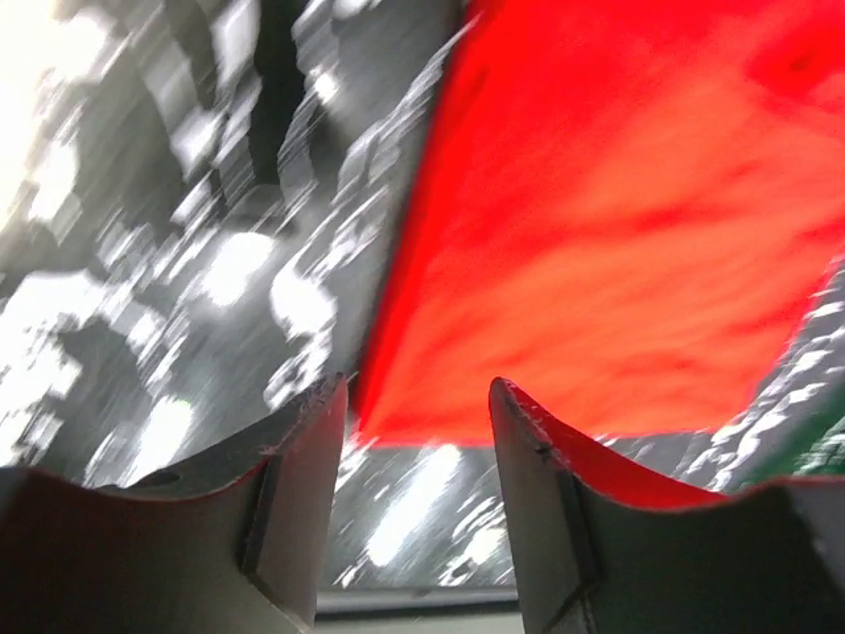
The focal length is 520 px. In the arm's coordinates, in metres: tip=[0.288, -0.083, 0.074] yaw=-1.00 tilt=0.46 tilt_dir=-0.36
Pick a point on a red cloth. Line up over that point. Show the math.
Red cloth: at (623, 237)
Where the gripper would land: (357, 281)
Offset right in the picture: about 0.111 m
Offset up in the picture: about 0.008 m
Picture right, in the arm's axes = (cos(yaw), sin(yaw)) = (cos(-1.00), sin(-1.00)) = (0.540, -0.841)
Picture up, in the arm's axes = (-sin(yaw), cos(yaw)) = (0.841, 0.540)
Move = offset right * picture right + offset up * picture up = 0.111 * (0.540, -0.841) + 0.008 * (0.841, 0.540) = (0.067, -0.089) m
New position = tip + move = (0.288, -0.083) + (0.067, -0.089) = (0.355, -0.172) m
Length of the move = sqrt(0.067^2 + (-0.089)^2) = 0.111 m
Already lined up (within 0.02 m)? 0.111 >= 0.02, so no
